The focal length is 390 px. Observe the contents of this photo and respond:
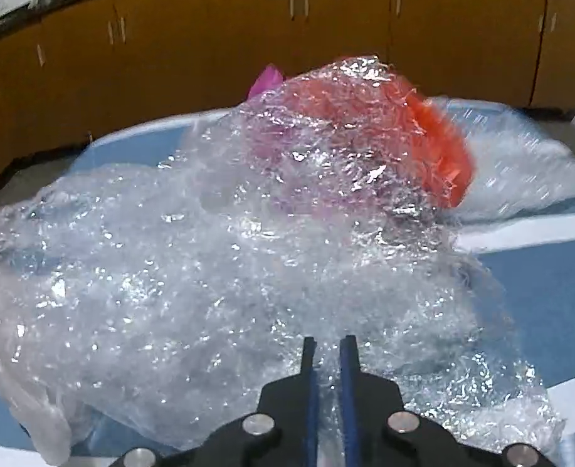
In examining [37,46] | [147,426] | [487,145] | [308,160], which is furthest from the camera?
[37,46]

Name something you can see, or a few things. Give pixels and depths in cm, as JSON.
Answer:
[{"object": "bubble wrap", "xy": [205, 272], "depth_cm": 14.3}, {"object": "blue table", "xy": [550, 298], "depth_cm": 18.3}]

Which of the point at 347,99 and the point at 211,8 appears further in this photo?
the point at 211,8

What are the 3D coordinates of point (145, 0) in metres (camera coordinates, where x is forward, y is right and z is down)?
(1.294, -0.604, -0.953)

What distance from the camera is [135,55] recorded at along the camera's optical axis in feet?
4.692

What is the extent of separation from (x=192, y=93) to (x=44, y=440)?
163.8 centimetres

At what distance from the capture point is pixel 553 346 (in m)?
0.157

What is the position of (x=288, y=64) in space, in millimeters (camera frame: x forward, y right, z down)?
(1523, -8, -715)

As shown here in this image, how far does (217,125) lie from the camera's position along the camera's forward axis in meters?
0.177

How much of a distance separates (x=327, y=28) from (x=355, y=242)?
5.080 ft

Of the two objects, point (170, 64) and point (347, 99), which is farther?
point (170, 64)

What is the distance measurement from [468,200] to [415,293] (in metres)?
0.148

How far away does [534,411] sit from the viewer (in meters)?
0.108

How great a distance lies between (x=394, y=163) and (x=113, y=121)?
1.750m

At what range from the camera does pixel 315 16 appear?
1398mm

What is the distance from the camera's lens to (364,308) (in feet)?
0.431

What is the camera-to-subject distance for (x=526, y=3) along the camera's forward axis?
4.276ft

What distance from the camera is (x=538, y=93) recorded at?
159.6 centimetres
